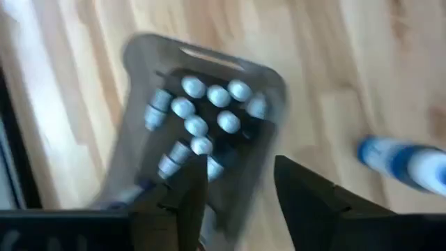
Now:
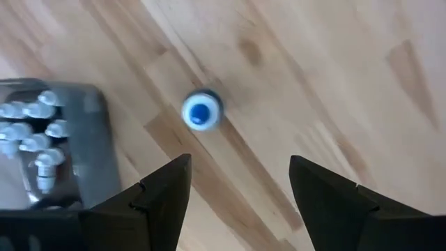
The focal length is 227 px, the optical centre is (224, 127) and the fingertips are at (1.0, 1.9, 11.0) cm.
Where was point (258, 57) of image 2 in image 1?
[444, 131]
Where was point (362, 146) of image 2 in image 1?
out of view
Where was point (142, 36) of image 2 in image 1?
[333, 64]
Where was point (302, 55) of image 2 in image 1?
out of view
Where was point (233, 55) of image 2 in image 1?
[420, 120]
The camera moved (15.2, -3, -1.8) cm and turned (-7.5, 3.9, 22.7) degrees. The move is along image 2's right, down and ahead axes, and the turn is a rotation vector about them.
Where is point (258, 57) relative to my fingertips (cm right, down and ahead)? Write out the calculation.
In image 1: (444, 131)
Lens distortion: small
Without the rotation = (444, 131) rotated by (7.5, -3.9, -22.7) degrees = (402, 23)
Disparity in x = 402 - 258 = 144 px
Pixels from centre = 402 - 224 = 178 px
Depth = (focal length * move right - pixels from centre * move ahead) / disparity = (227 * 15.2 - 178 * (-1.8)) / 144 = (3450.4 - (-320.4)) / 144 = 3770.8 / 144 = 26.2 cm
Right of the camera = (x - centre x) * depth / focal length = (258 - 224) * 26.2 / 227 = 3.9 cm
Down from the camera = (y - centre y) * depth / focal length = (57 - 127) * 26.2 / 227 = -8.1 cm
From the fingertips = (right, down, depth) - fingertips = (3.9, -8.1, 26.2) - (1.0, 1.9, 11.0) = (2.9, -10.0, 15.2) cm
If I closed now, would that point be between the fingertips? no
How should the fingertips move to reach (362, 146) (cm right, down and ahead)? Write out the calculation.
In image 1: out of view, so can't triangulate
Depth ~ 27.7 cm
Right of the camera ~ 17.0 cm
Down from the camera ~ 2.3 cm
From the fingertips = (right, down, depth) - fingertips = (17.0, 2.3, 27.7) - (1.0, 1.9, 11.0) = (16.0, 0.4, 16.7) cm
If I closed now, would that point be between the fingertips? no
